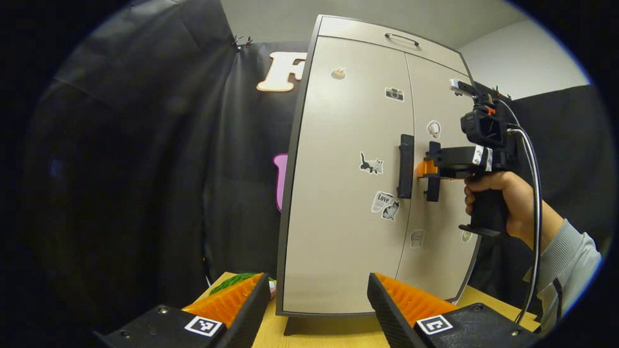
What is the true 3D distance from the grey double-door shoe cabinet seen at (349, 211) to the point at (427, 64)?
Just about 52.4 centimetres.
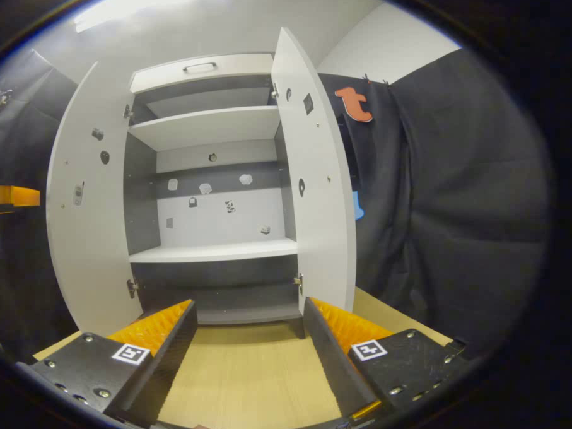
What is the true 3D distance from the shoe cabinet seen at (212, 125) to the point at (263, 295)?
Just about 49.1 centimetres.
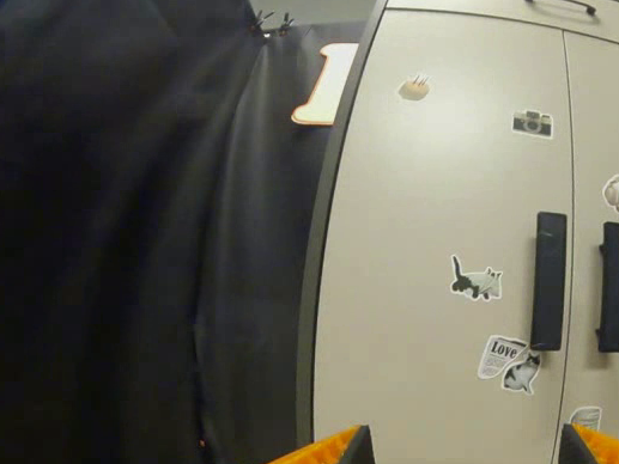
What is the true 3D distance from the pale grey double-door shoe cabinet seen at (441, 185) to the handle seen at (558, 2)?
Just about 40.4 centimetres.
